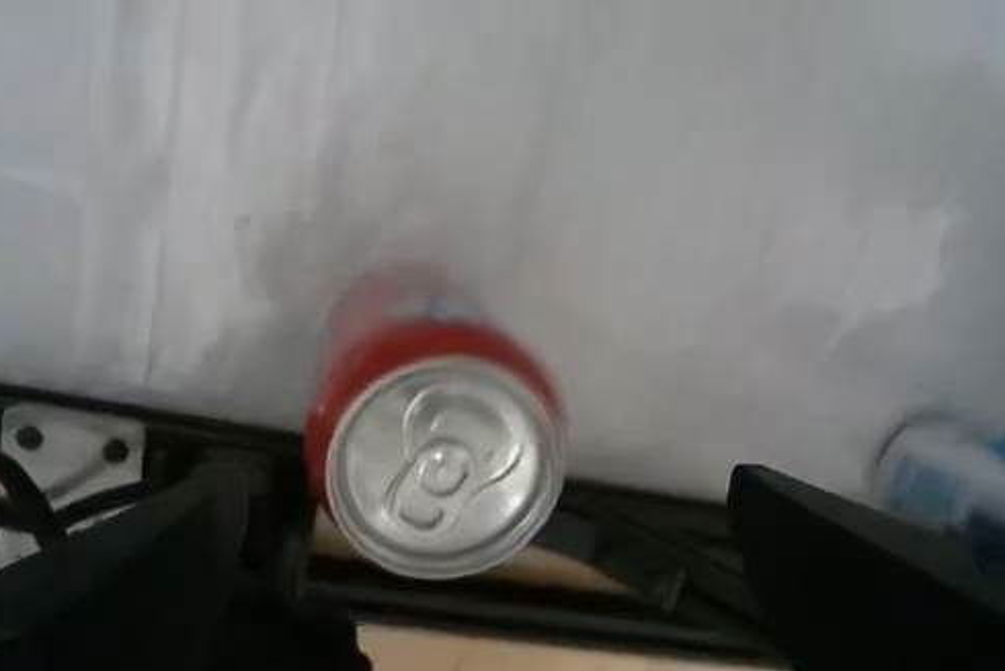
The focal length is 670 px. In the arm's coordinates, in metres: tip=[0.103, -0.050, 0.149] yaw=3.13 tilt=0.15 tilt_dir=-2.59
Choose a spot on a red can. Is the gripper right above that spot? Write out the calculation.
Red can: pixel (435, 462)
Going straight down, the gripper lands at: (439, 404)
Gap right in the image ~ -0.001 m
Gap up in the image ~ -0.014 m
Image right, in the arm's axes = (cos(yaw), sin(yaw)) = (cos(3.13), sin(3.13)) = (-1.000, 0.012)
Image up, in the arm's axes = (-sin(yaw), cos(yaw)) = (-0.012, -1.000)
Move = gap right * image right + gap up * image up = -0.001 * (-1.000, 0.012) + (-0.014) * (-0.012, -1.000) = (0.001, 0.014) m
New position = tip + move = (0.103, -0.050) + (0.001, 0.014) = (0.104, -0.036) m
Length of the move = sqrt(0.001**2 + 0.014**2) = 0.014 m
Lined up (within 0.02 m)? 0.014 < 0.02, so yes
